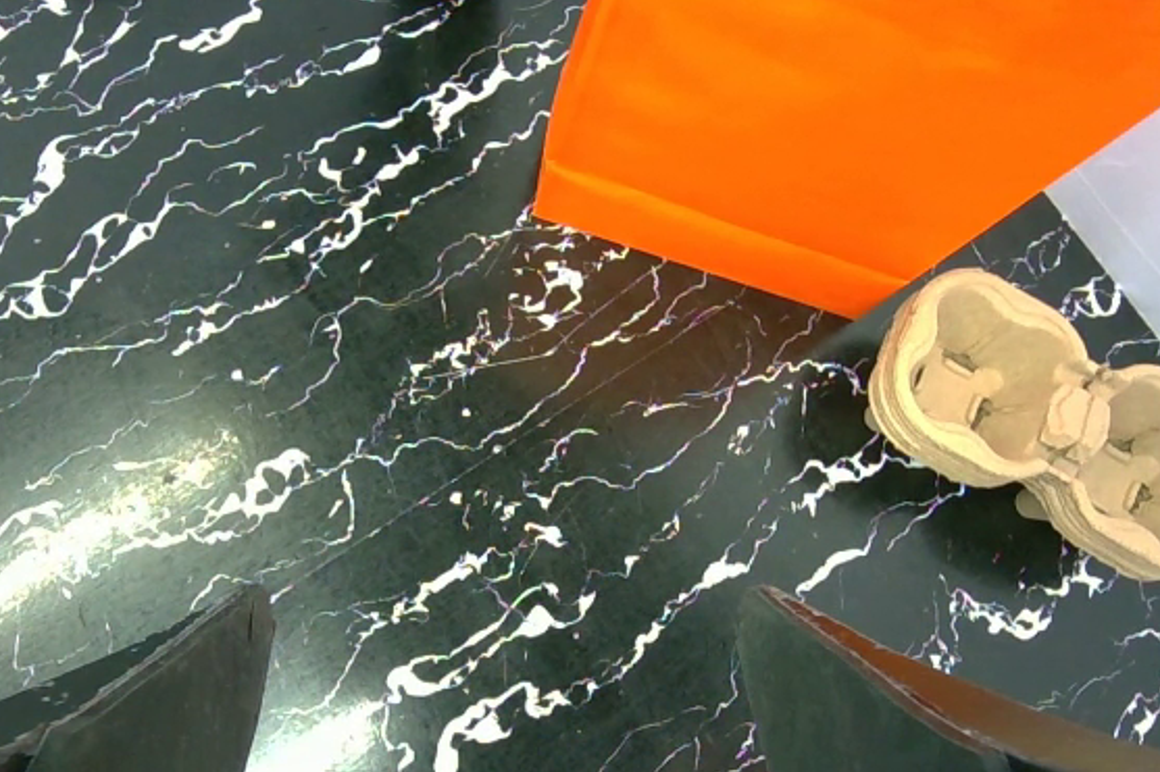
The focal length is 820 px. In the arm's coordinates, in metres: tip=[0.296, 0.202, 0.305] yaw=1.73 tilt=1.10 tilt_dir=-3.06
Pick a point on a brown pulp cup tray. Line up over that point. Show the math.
Brown pulp cup tray: at (988, 386)
Going straight down, the gripper lands at: (427, 656)
Offset right in the image: about 0.323 m
Offset up in the image: about 0.153 m
Image right, in the arm's axes = (cos(yaw), sin(yaw)) = (cos(1.73), sin(1.73)) = (-0.159, 0.987)
Image up, in the arm's axes = (-sin(yaw), cos(yaw)) = (-0.987, -0.159)
Move = offset right * image right + offset up * image up = 0.323 * (-0.159, 0.987) + 0.153 * (-0.987, -0.159) = (-0.202, 0.294) m
Target = tip + move = (0.296, 0.202) + (-0.202, 0.294) = (0.094, 0.496) m
Distance to move = sqrt((-0.202)^2 + 0.294^2) = 0.357 m
Lined up to begin with (within 0.02 m)? 0.357 >= 0.02, so no
